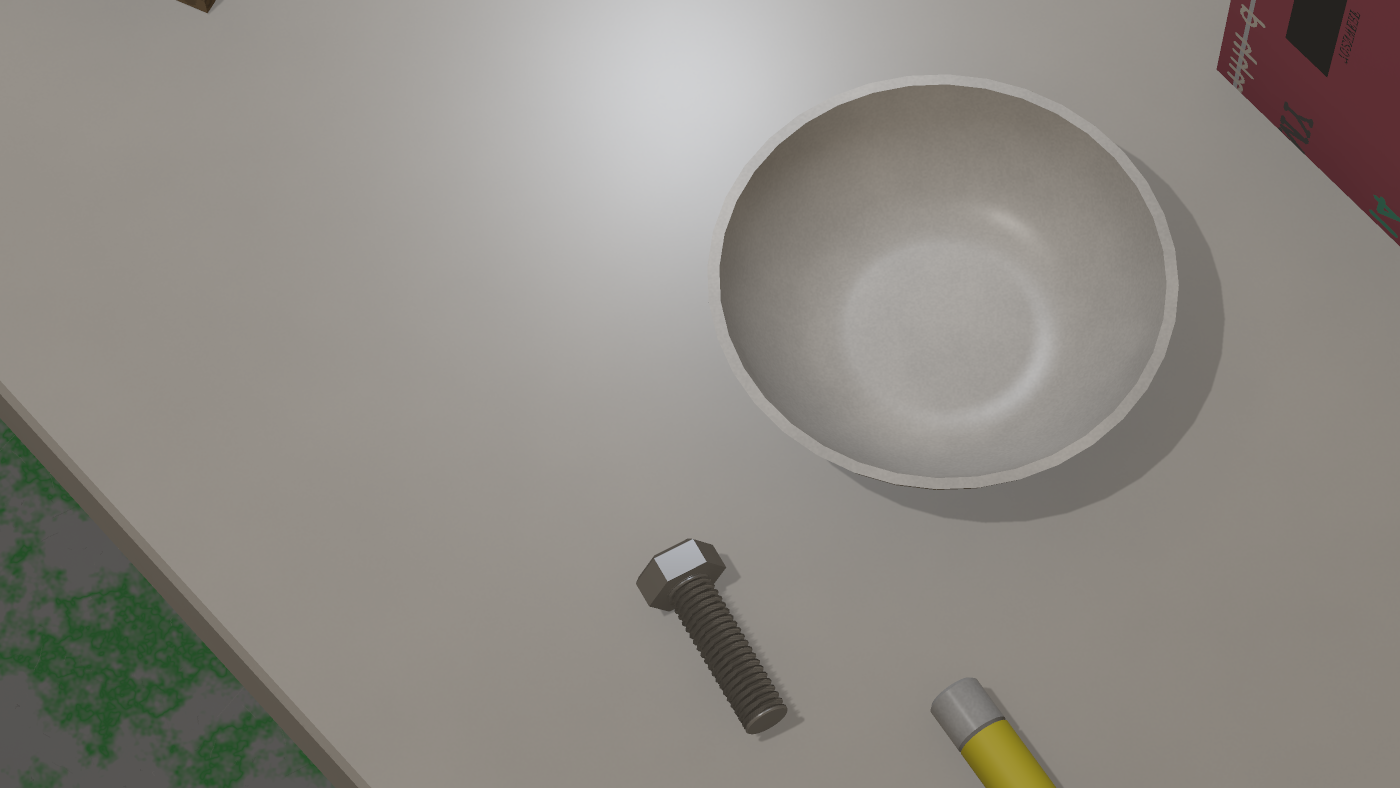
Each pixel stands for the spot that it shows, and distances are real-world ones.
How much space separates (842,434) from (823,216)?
0.063 m

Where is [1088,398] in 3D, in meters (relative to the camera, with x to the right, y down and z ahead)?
(0.097, 0.001, 0.931)

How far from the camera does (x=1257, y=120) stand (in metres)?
0.982

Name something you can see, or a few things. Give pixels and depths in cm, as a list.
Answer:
- bolt (712, 629): 90.3 cm

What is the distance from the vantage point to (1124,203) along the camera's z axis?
37.13 inches

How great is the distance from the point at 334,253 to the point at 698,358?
100 millimetres

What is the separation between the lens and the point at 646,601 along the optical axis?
91.3 cm

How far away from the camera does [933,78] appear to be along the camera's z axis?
0.953 meters

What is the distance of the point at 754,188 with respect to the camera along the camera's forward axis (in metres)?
0.943

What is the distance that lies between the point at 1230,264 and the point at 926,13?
0.109 meters

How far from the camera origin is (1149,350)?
920 millimetres

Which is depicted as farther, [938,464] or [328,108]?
[328,108]

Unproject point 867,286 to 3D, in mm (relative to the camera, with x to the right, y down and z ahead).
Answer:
(43, -28, 957)

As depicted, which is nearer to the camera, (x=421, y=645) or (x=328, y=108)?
(x=421, y=645)

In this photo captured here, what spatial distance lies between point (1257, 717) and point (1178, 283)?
0.358 ft

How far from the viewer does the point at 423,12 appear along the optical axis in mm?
1001

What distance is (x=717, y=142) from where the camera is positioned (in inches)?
38.64
